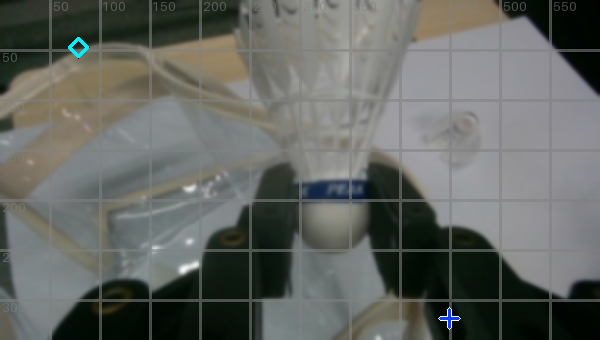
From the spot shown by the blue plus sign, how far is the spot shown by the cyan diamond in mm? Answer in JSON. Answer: {"answer_mm": 1528}
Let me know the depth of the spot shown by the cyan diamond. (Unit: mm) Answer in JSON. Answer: {"answer_mm": 1190}
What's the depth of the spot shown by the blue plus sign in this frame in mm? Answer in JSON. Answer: {"answer_mm": 66}
